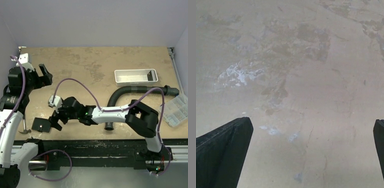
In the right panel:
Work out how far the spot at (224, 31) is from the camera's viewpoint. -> 43.8 centimetres.
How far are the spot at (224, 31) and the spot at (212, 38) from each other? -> 2.6 centimetres.
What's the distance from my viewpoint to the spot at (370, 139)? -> 42.8 centimetres.
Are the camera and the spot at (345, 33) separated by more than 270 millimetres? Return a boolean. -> True
